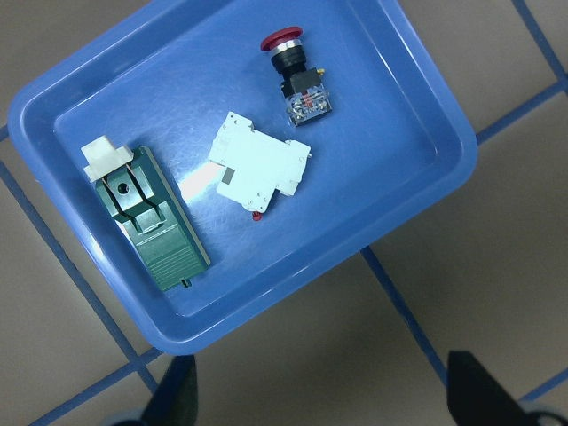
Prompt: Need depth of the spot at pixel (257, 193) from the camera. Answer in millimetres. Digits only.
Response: 335

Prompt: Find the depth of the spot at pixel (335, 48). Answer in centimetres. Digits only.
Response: 34.8

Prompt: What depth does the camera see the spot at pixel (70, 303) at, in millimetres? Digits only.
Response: 367

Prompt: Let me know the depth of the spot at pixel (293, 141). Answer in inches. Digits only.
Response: 12.9

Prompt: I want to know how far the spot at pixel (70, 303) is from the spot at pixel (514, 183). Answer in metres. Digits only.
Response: 0.412

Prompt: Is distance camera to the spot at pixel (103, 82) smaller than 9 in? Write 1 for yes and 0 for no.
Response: 0

